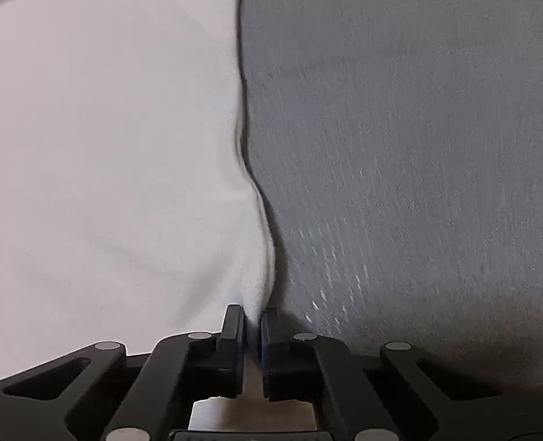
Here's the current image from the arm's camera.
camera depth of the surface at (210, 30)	23.0 centimeters
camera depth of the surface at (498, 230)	18.7 centimeters
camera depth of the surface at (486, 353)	17.5 centimeters
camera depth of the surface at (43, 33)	25.0 centimeters
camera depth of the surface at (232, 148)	21.0 centimeters
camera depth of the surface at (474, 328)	17.9 centimeters
